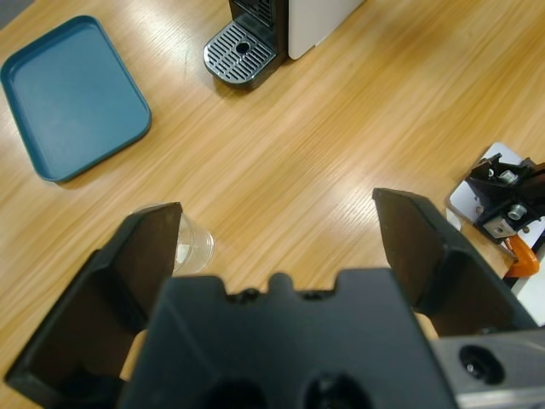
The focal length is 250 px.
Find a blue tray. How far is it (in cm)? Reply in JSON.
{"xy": [78, 106], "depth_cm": 35.6}
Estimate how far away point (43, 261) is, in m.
0.32
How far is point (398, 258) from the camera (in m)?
0.10
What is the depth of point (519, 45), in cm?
35.8
